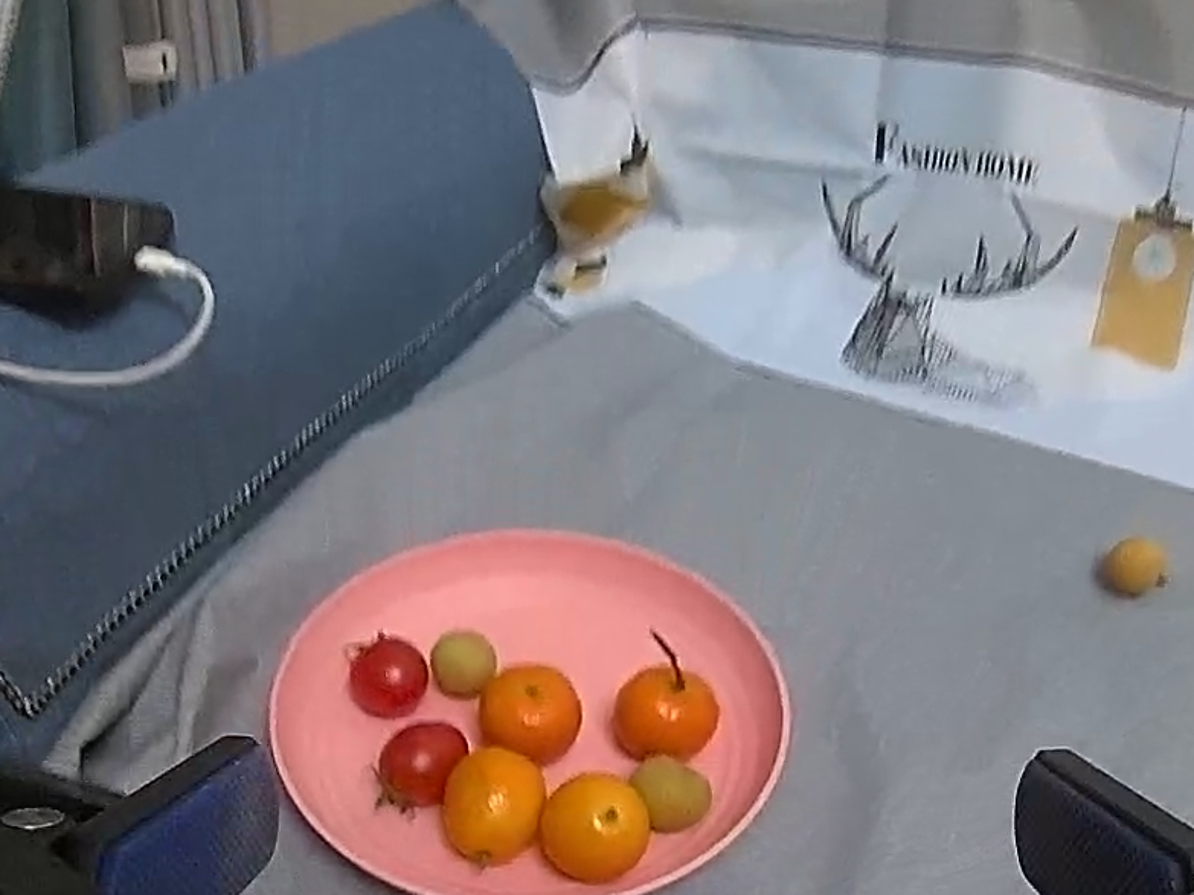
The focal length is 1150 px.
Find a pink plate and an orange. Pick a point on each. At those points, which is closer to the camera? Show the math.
Pink plate: at (569, 603), depth ~ 49.6 cm
Orange: at (595, 830), depth ~ 37.3 cm
Depths: 37.3 < 49.6
Answer: orange
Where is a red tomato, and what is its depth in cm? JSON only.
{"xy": [417, 760], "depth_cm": 39.8}
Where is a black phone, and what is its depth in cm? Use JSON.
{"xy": [52, 250], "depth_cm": 41.6}
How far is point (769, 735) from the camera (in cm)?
42.5
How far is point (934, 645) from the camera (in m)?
0.50
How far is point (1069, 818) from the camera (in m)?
0.11
